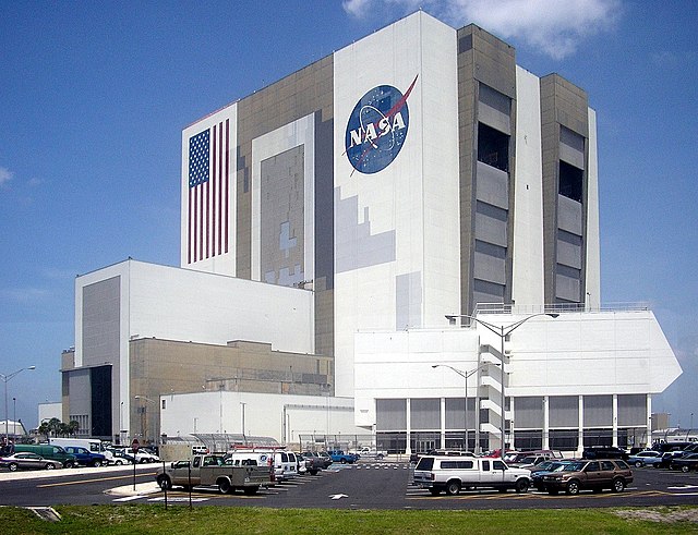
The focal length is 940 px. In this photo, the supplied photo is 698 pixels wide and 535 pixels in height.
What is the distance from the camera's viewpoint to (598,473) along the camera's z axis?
146ft

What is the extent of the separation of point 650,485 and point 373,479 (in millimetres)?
18241

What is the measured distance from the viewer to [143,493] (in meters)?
46.8

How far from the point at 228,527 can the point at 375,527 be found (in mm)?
4750

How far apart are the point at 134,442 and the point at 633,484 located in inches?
1074

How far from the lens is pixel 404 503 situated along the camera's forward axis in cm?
3906

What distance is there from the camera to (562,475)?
43.8 meters

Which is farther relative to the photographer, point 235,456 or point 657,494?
point 235,456

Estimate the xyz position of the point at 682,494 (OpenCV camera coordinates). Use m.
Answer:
(15.19, 10.34, 42.69)

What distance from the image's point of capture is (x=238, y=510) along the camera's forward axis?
34406 millimetres

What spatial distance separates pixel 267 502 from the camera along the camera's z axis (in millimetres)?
40125

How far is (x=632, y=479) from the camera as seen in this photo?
45531 millimetres

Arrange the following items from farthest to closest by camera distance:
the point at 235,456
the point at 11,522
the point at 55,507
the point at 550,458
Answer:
the point at 550,458 > the point at 235,456 > the point at 55,507 > the point at 11,522

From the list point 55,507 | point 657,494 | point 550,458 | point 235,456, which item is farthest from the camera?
point 550,458

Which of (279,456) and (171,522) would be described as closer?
(171,522)

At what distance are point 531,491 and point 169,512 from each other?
20459 millimetres

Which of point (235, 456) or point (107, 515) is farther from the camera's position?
point (235, 456)

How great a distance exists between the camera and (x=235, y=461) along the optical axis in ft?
181

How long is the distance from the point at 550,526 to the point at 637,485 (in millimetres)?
24065

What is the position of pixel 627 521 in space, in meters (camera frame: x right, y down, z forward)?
(9.03, 8.23, 30.34)

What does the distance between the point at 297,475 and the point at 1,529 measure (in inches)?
1523

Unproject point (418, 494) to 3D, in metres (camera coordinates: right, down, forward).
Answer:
(3.39, 11.10, 45.81)

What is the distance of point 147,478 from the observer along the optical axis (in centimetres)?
6125
